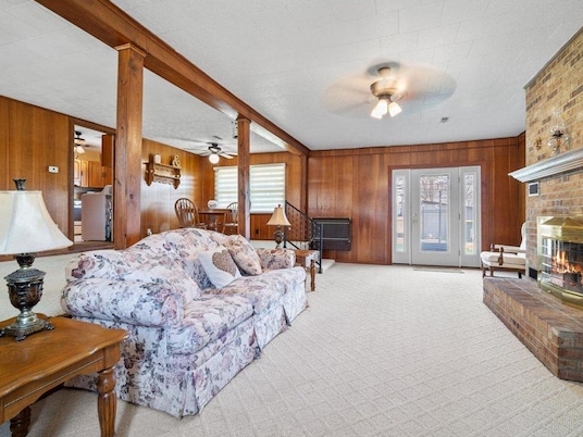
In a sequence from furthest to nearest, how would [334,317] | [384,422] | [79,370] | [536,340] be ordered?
1. [334,317]
2. [536,340]
3. [384,422]
4. [79,370]

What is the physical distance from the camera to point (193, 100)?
14.0ft

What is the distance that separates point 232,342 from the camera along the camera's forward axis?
2.11 meters

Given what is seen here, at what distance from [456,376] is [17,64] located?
4.98m

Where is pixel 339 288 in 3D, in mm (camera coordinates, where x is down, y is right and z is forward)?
(1035, 721, 4571)

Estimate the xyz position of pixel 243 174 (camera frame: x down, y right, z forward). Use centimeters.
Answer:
(-60, -65, 420)

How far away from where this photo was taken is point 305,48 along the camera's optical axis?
2735mm

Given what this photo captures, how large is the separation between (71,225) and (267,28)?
4.53 meters

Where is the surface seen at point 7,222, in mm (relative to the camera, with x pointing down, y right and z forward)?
(15, -1228, 1358)

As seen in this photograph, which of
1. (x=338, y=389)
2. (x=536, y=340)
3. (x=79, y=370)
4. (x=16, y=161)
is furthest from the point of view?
(x=16, y=161)

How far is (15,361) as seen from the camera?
1.20 m

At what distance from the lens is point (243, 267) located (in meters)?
3.11

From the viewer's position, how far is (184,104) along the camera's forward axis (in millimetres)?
4454

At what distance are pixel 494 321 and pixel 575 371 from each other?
1.13 meters

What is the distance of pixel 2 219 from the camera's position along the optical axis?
4.49 ft

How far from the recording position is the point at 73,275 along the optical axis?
1937 millimetres

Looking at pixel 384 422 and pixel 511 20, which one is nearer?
pixel 384 422

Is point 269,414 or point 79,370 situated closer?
point 79,370

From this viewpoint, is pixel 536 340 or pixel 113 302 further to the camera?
pixel 536 340

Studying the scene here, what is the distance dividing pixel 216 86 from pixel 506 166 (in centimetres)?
552

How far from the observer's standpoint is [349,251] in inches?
273

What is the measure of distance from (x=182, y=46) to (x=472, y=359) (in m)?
3.54

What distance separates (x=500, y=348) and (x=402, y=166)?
455 cm
